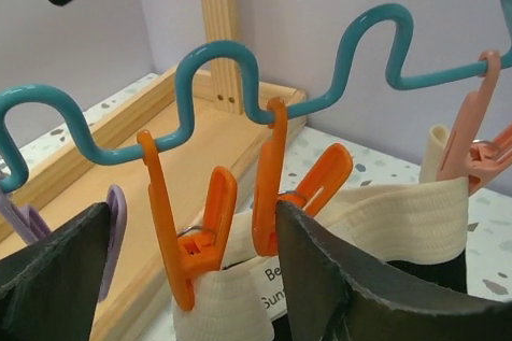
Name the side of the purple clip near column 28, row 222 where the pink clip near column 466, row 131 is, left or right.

right

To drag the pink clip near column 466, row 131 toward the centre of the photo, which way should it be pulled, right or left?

left

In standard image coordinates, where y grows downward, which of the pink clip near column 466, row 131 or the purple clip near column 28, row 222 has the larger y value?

the purple clip

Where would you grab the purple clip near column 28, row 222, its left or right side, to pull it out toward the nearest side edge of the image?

left

